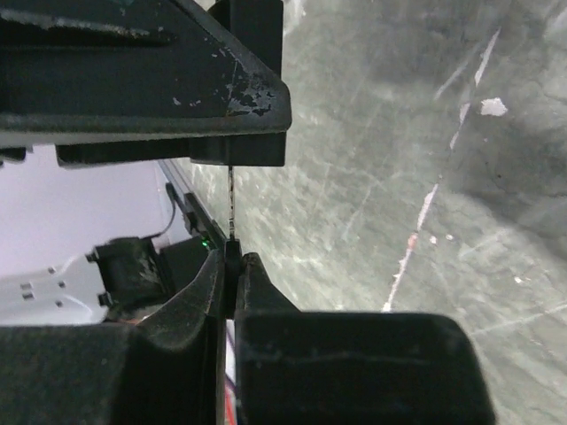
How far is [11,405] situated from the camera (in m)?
0.028

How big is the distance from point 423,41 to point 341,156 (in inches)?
2.93

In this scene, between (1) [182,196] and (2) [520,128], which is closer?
(2) [520,128]

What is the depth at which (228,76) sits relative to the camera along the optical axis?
0.098 meters

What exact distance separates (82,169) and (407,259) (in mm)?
602

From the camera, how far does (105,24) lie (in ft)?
0.279

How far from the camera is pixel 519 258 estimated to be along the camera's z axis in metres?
0.138

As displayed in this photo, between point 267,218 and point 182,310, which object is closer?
point 182,310

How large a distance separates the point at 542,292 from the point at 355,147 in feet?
0.326

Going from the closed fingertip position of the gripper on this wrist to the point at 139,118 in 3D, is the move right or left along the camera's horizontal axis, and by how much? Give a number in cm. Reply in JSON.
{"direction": "left", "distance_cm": 1.7}

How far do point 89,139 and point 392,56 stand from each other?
12.4 centimetres

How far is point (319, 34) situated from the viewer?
0.196 meters

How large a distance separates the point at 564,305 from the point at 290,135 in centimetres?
16.8

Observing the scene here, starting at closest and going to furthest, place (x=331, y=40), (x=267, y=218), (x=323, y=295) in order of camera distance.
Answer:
(x=331, y=40) < (x=323, y=295) < (x=267, y=218)

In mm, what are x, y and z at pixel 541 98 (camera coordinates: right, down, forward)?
(75, -33, 117)

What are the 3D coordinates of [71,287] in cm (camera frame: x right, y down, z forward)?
(-20.6, 7.3, 35.8)

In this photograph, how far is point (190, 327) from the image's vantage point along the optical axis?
0.073 m

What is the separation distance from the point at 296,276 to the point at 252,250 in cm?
8.5

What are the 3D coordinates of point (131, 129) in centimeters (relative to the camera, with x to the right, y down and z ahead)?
(-3.5, -1.9, 8.7)

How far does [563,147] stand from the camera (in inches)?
4.59

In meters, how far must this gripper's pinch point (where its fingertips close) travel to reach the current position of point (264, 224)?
0.182

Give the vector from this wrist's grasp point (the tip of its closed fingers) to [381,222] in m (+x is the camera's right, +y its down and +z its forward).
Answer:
(0.065, -0.013, 0.048)

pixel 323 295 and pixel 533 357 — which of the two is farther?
pixel 323 295

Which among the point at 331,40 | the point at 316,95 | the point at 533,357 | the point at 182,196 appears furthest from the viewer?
the point at 182,196

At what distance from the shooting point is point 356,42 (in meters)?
0.175

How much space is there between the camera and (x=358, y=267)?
0.225m

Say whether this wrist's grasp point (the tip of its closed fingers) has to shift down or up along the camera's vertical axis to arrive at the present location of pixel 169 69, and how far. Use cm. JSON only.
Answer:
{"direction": "up", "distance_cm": 5.4}
